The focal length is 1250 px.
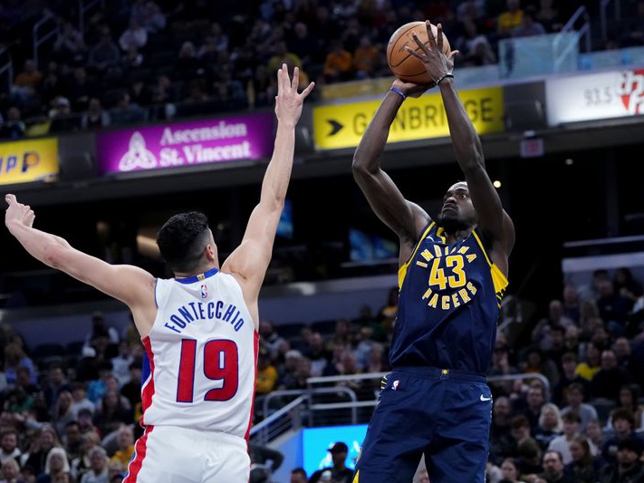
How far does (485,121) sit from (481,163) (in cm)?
1273

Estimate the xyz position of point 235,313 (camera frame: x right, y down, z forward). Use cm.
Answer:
(-38, 31, 542)

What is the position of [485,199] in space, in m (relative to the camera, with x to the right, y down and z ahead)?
(0.81, -0.21, 6.16)

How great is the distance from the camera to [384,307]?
19365mm

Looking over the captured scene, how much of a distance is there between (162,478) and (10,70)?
21191 millimetres

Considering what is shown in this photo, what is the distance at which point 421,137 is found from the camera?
62.7 ft

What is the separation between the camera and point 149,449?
5290 mm

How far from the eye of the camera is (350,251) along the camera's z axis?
23870 millimetres

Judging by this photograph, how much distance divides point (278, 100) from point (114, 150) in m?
15.5

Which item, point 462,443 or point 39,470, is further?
point 39,470

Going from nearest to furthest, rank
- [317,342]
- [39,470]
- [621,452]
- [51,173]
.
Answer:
1. [621,452]
2. [39,470]
3. [317,342]
4. [51,173]

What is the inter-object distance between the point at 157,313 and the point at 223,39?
1864 cm

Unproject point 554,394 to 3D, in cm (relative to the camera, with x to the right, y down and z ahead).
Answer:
(275, 181, 1470)

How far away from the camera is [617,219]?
74.0ft

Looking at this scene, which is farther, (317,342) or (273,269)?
(273,269)

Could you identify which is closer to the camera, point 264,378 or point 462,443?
point 462,443

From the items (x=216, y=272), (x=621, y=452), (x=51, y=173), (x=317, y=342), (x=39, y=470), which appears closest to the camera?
(x=216, y=272)

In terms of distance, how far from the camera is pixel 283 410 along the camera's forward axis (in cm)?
1547

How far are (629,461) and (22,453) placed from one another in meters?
7.77

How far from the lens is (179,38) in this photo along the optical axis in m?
24.4

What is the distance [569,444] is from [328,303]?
1009 cm

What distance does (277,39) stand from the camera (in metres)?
22.7

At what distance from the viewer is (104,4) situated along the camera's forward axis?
26.8 m
